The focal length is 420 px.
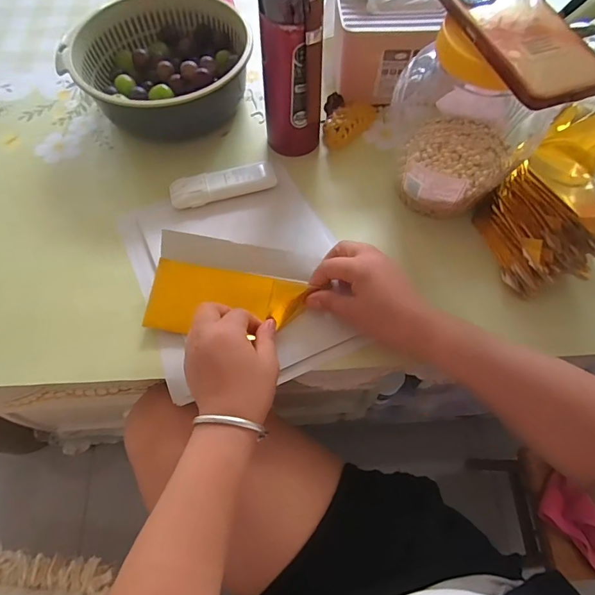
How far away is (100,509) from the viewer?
0.81 meters

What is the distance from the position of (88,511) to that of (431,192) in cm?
83.9

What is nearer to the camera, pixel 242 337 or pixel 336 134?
pixel 242 337

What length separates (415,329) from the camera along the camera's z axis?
1.224 feet

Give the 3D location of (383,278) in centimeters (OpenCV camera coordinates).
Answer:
(7.9, -1.7, 38.5)

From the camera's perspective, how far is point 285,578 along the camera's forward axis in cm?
43.6

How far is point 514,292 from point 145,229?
418mm

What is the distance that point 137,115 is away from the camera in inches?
21.67

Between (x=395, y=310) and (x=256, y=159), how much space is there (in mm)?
299

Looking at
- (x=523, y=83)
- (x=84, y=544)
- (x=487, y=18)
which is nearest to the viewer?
(x=523, y=83)

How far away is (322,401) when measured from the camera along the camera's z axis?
651 mm

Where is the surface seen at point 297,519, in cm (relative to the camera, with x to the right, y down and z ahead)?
(0.1, 21.3, 39.7)

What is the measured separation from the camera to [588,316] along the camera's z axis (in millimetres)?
454

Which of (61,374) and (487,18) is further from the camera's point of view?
(61,374)

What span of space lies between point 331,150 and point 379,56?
124 millimetres

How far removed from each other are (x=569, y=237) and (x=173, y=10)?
23.05 inches

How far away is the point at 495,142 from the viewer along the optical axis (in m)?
0.47

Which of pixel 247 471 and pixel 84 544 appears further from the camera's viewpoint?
pixel 84 544

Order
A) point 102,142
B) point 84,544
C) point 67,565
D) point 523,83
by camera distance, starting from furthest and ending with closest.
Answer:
point 84,544, point 102,142, point 67,565, point 523,83

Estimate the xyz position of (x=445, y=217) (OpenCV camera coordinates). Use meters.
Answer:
(0.172, -0.092, 0.495)

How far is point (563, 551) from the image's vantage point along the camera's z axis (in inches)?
22.04

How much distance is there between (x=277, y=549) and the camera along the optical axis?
0.39 meters

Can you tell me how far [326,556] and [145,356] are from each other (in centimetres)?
28.7
